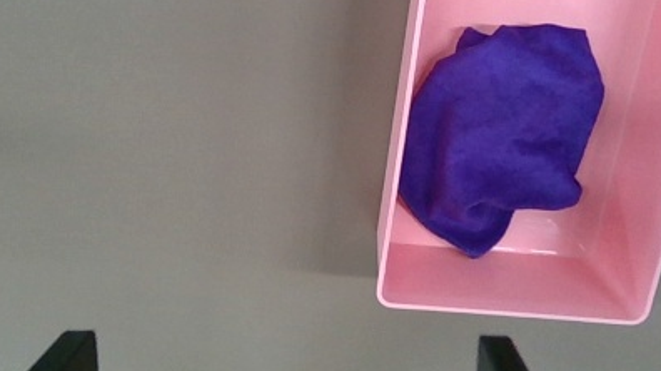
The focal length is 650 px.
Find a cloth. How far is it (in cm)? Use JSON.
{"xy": [501, 122], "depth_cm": 58.1}
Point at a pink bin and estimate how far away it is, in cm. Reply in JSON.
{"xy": [653, 2], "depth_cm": 58.6}
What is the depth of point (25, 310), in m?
0.652
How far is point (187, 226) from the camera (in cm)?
63.1
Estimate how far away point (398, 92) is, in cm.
59.3
